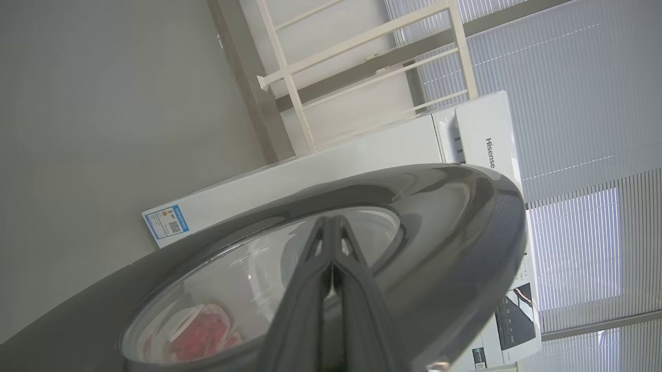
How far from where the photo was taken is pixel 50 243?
1.474 ft
